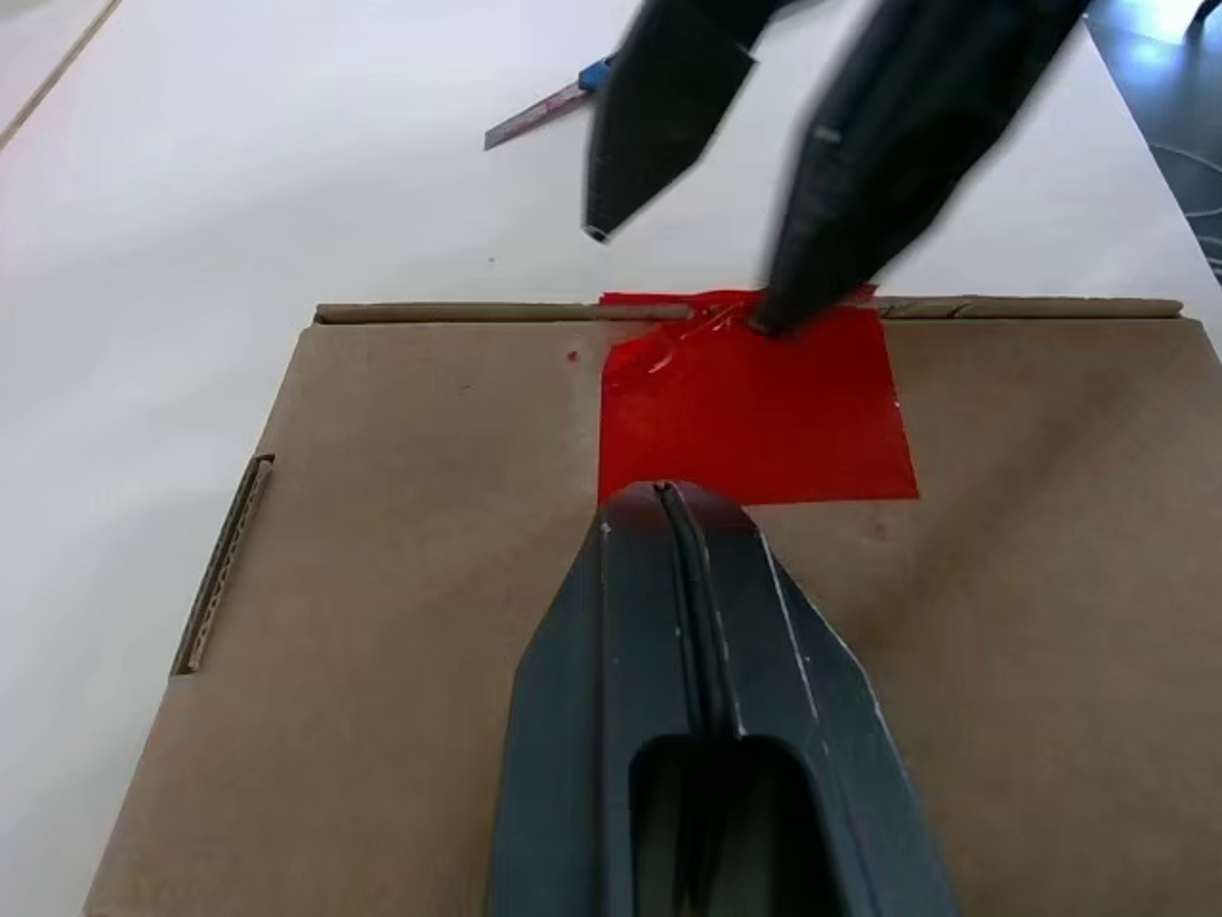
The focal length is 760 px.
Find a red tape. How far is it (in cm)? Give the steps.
Position in the image: (715, 405)
Endpoints: (602, 397), (894, 397)
Apparent span = 894 - 602 = 292 px
Real span ≈ 4.4 cm
Depth = focal length * real span / apparent span = 760 * 4.4 / 292 = 11.5 cm
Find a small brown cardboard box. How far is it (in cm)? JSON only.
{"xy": [1028, 610], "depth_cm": 9.3}
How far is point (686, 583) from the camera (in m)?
0.07
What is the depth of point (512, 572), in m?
0.10
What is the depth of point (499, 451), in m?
0.11
